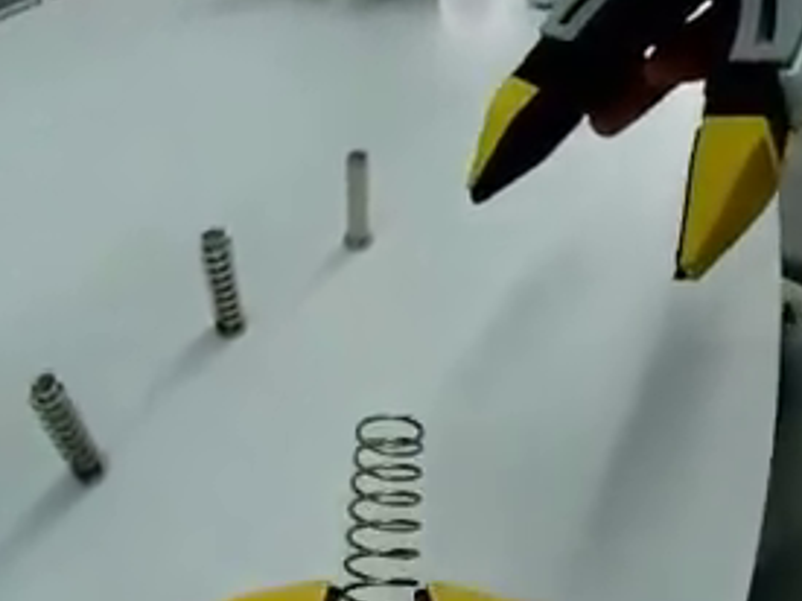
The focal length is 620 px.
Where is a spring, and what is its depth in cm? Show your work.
Pixel: (386, 482)
Endpoints: (348, 532), (418, 535)
Size in pixels = √((418 - 348)² + (535 - 532)²) = 70 px
Actual size ≈ 2.7 cm
Depth = focal length · actual size / size in pixels = 620 · 2.7 / 70 = 23.9 cm
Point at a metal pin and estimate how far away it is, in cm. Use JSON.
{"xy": [48, 395], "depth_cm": 20.2}
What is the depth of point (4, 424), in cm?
25.8
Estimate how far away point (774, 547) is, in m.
0.237
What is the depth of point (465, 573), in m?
0.216
